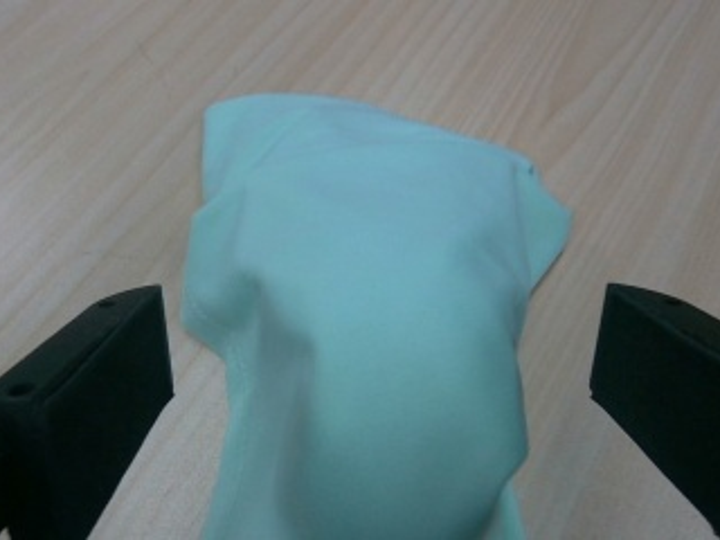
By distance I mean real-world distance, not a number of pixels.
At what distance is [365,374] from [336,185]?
0.182 feet

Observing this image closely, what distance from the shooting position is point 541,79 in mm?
207

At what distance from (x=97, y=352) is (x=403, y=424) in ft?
0.171

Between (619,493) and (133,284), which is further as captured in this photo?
(133,284)

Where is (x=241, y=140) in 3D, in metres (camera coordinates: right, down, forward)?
(-0.043, -0.047, 0.177)

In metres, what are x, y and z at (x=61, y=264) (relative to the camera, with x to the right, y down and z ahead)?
(-0.107, -0.002, 0.170)

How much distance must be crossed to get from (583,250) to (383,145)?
0.085 metres

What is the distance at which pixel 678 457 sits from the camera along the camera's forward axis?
78mm

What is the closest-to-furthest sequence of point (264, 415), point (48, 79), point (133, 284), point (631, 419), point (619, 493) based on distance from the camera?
point (631, 419)
point (264, 415)
point (619, 493)
point (133, 284)
point (48, 79)

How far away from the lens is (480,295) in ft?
0.330

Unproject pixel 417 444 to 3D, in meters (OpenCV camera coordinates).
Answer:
(0.010, 0.030, 0.086)

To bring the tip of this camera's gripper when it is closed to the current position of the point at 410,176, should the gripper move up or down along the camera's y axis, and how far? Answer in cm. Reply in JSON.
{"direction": "up", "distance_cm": 3.2}

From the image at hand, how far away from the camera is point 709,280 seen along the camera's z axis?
17.3 cm

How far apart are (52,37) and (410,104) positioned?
0.537 feet

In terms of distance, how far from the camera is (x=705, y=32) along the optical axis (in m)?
0.219

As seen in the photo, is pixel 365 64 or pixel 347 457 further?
pixel 365 64

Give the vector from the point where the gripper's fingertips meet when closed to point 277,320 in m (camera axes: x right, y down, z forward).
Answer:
(-0.025, 0.004, 0.000)

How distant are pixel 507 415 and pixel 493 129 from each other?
0.142 meters

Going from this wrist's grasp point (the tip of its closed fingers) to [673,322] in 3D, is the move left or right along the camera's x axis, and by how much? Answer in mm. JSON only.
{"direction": "right", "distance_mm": 45}

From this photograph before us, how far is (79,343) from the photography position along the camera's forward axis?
70 millimetres

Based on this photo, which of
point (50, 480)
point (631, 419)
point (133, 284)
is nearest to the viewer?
point (50, 480)

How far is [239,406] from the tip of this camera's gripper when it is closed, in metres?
0.060

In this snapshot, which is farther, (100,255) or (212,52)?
(212,52)

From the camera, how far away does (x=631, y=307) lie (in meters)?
0.087

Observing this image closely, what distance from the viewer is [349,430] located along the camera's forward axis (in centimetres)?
9.2

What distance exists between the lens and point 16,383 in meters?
0.061

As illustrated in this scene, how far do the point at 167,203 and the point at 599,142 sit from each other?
16.9 cm
